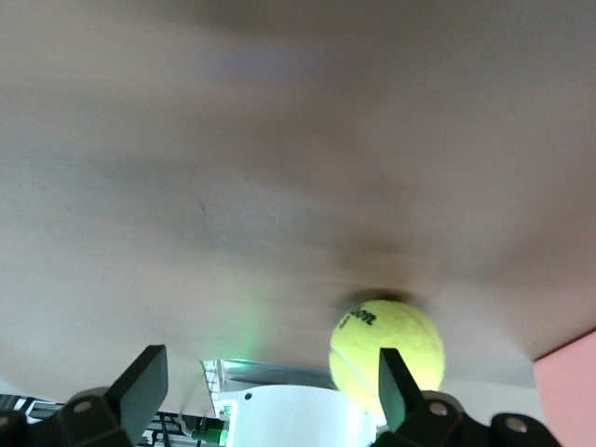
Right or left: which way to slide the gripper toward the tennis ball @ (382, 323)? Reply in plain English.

Relative to the gripper, the tennis ball @ (382, 323) is on the right.

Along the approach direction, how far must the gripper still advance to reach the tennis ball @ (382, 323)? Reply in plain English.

For the fingertips to be even with the tennis ball @ (382, 323), the arm must advance 3.2 centimetres.

